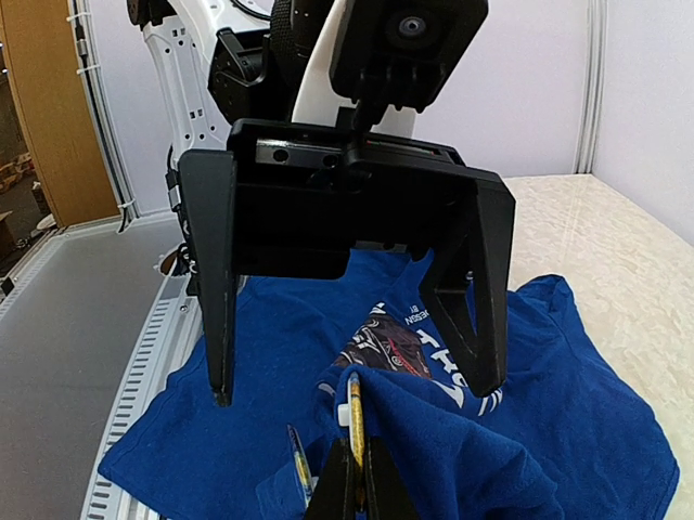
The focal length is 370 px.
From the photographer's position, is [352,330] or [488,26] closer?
[352,330]

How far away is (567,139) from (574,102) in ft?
0.290

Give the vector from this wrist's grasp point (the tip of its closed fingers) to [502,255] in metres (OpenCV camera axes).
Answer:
(0.055, -0.054, 0.035)

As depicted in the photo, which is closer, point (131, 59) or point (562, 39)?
point (131, 59)

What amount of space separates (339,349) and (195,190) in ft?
0.882

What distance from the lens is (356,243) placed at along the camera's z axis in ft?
0.536

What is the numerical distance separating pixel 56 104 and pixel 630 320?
1.573 m

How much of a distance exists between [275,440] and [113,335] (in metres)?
0.265

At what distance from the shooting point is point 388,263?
1.498ft

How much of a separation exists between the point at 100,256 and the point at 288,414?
48.7cm

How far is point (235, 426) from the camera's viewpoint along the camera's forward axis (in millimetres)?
282

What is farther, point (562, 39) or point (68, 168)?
point (68, 168)

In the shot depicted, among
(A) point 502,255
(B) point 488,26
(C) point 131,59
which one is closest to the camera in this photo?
(A) point 502,255

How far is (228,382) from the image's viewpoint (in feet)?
0.310

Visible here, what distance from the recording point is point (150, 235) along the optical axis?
59.9 cm

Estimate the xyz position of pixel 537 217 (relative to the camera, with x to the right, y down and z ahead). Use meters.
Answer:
(0.310, -0.070, 0.554)

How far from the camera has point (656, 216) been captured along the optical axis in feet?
1.778

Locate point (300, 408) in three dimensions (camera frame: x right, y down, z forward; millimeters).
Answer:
(-41, 128, 298)

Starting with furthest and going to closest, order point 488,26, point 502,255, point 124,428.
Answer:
point 488,26 > point 124,428 > point 502,255

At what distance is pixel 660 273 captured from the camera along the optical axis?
40.1cm

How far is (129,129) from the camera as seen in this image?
577 mm

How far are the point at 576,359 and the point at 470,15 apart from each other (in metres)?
0.325

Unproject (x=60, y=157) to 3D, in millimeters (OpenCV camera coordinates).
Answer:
(-1053, -372, 1025)

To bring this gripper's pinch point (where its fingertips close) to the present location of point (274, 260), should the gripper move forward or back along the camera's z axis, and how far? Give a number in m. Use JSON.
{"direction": "forward", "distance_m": 0.065}

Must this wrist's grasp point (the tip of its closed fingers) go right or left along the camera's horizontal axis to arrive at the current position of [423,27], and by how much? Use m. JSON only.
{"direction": "right", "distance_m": 0.018}

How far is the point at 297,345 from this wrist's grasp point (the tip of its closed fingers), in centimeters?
27.4

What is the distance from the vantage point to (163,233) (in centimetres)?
60.0
